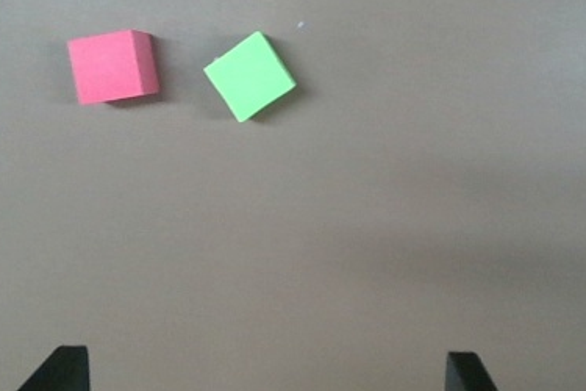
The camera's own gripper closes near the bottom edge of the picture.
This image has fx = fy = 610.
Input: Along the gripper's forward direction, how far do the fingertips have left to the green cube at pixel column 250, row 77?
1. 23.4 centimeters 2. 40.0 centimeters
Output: 2
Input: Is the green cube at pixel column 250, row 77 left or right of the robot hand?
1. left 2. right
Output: 1
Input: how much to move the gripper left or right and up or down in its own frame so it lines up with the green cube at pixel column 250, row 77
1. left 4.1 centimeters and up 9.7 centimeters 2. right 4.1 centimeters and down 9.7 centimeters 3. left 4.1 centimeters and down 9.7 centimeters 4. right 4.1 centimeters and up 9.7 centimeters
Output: 1
